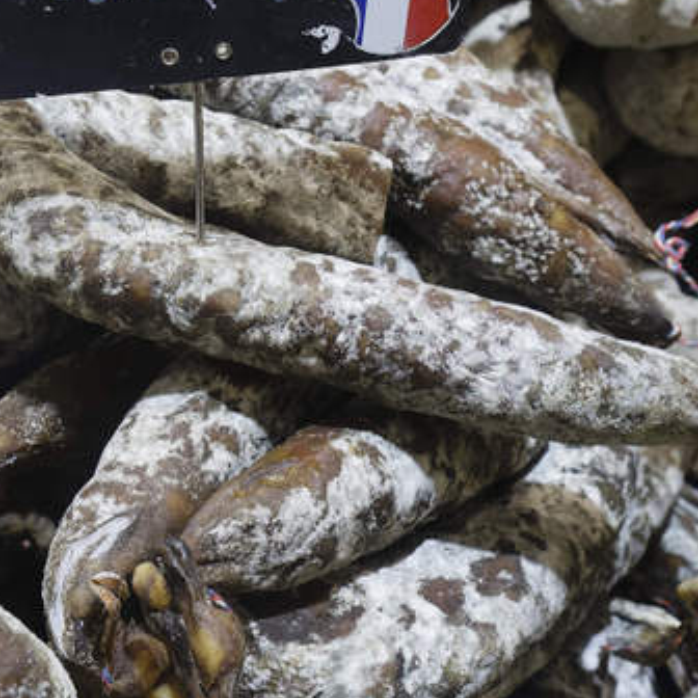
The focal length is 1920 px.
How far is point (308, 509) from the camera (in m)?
0.345
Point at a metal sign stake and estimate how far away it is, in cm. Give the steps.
Position in the image: (198, 156)
Edge pixels: (198, 79), (198, 239)
Span in the image = 239 − 79 = 160 px
Actual span ≈ 3.0 cm
Distance = focal length × actual span / span in the image = 1920 × 3.0 / 160 = 36.0 cm
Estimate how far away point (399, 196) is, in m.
0.399
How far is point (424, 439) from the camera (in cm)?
37.5
